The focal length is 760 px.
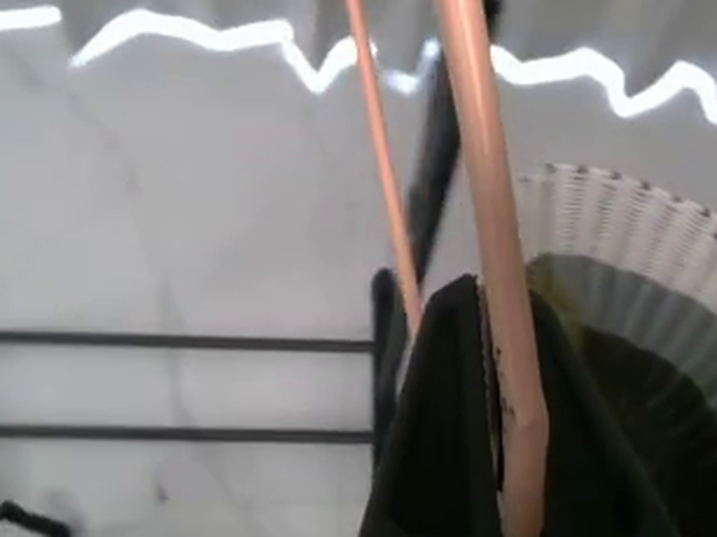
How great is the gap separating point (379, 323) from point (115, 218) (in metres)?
0.467

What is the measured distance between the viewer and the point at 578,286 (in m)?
0.965

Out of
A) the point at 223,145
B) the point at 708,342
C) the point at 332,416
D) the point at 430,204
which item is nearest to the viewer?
the point at 430,204

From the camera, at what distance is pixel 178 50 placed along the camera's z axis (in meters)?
1.444

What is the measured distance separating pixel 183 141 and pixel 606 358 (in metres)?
0.800

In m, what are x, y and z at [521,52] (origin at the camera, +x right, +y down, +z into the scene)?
(0.316, -0.413, 1.456)

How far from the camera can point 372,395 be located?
3.749 ft

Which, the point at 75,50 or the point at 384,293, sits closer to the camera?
the point at 384,293

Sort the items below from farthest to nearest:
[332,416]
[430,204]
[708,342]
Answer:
[332,416] > [708,342] > [430,204]

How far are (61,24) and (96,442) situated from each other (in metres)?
0.736

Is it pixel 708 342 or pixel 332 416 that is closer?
pixel 708 342

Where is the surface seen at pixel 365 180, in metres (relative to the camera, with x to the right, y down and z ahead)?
(0.015, -0.151, 1.333)

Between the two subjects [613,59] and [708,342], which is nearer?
[708,342]

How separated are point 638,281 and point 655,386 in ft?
0.593

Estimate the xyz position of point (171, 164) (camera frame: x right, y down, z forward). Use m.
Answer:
(-0.314, -0.175, 1.331)

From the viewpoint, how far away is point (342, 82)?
1.432m

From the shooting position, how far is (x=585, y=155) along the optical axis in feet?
4.588

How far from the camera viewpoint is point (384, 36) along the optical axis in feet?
4.522

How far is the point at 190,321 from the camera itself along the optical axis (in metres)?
1.194

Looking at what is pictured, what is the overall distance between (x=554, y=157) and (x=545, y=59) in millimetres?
216

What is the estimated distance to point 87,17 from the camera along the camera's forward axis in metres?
1.393

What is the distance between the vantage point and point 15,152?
52.13 inches

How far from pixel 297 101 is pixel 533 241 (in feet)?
2.177
